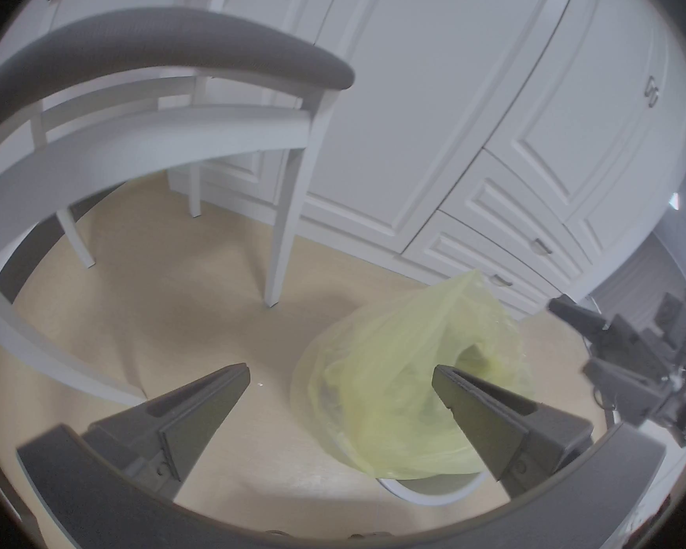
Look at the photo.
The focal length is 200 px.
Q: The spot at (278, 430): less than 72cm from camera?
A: yes
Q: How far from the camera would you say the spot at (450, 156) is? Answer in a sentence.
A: That's 37.6cm.
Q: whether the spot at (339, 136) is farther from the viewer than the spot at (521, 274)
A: no
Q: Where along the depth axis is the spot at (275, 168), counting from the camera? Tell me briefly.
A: About 45.1cm from the camera.
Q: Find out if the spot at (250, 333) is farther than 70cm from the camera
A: no
